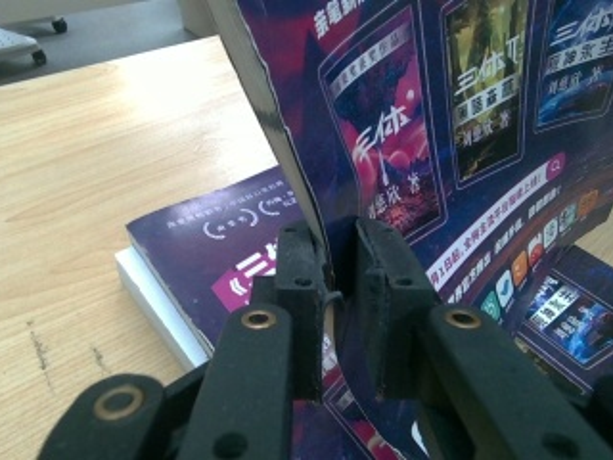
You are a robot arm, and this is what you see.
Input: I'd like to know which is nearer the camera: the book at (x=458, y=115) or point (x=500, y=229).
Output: the book at (x=458, y=115)
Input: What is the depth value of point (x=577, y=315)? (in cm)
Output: about 19.1cm
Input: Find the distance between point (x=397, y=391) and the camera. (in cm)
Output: about 8.0cm
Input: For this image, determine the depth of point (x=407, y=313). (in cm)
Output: about 7.7cm
